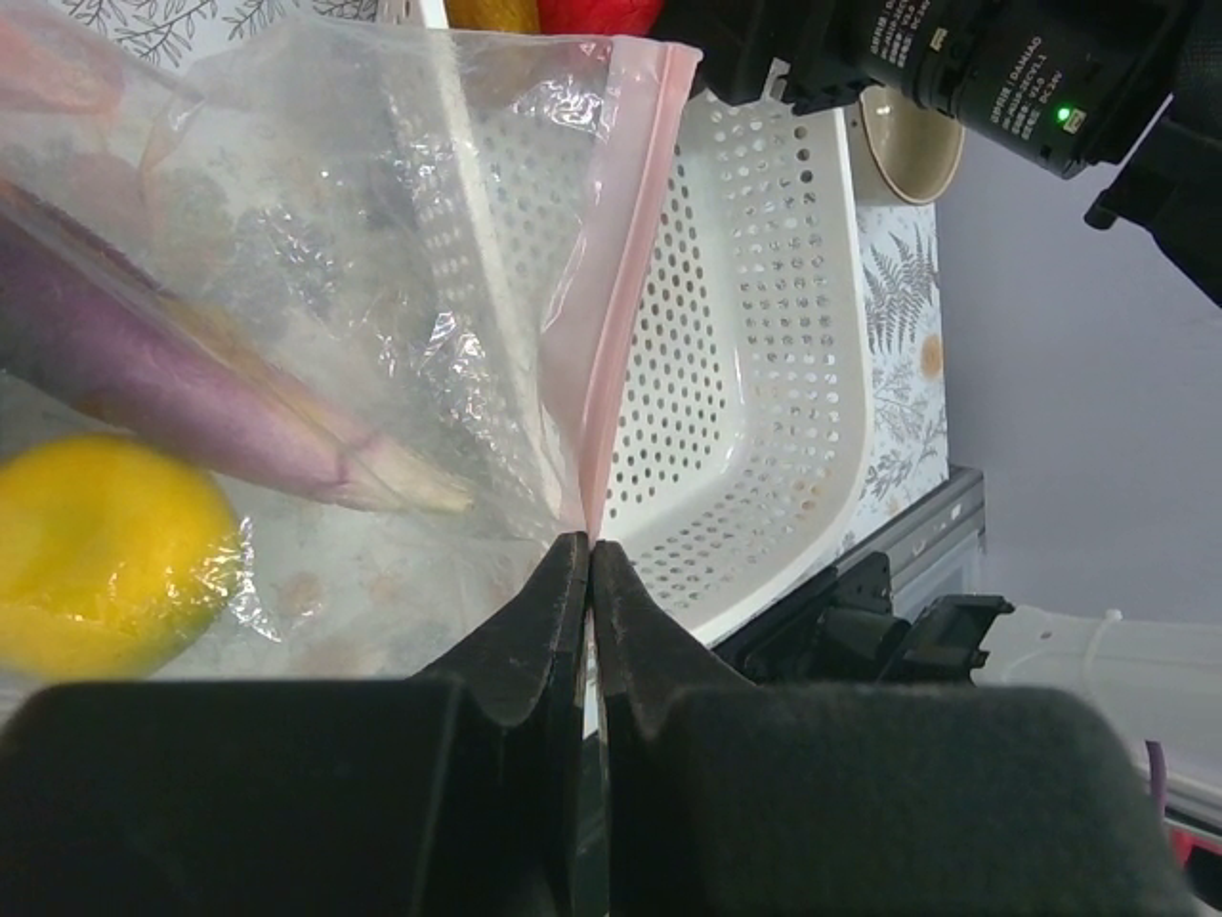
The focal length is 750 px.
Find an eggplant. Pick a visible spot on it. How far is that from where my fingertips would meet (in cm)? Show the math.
Where the fingertips would meet: pixel (589, 556), depth ~ 14.9 cm
Eggplant: pixel (138, 358), depth ~ 20.1 cm
Ahead = object depth - fingertip depth = 20.1 - 14.9 = 5.2 cm
Right of the fingertips ~ -12.3 cm
Down from the fingertips ~ -4.7 cm
Distance = sqrt(ahead**2 + right**2 + down**2) = sqrt(5.2**2 + (-12.3)**2 + (-4.7)**2) = 14.2 cm
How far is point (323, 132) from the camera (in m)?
0.298
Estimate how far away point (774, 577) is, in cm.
39.9
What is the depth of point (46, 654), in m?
0.194
